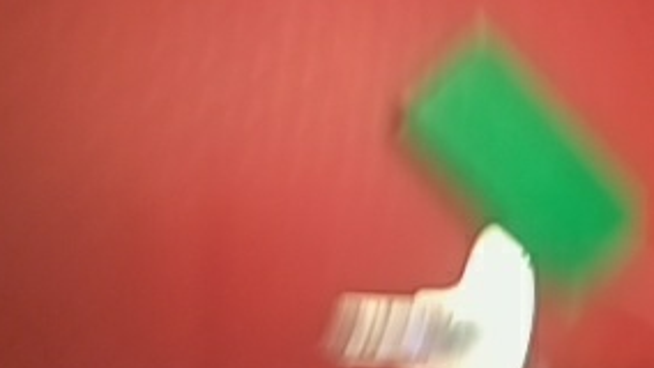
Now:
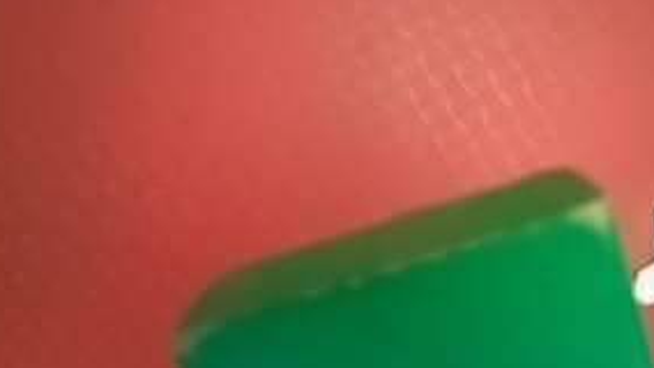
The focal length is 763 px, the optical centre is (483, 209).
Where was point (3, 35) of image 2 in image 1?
out of view
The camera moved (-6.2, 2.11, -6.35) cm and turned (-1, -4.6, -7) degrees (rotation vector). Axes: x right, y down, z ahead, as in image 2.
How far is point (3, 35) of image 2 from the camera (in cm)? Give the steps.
In image 1: out of view, so can't triangulate
Estimated depth ≈ 22.5 cm
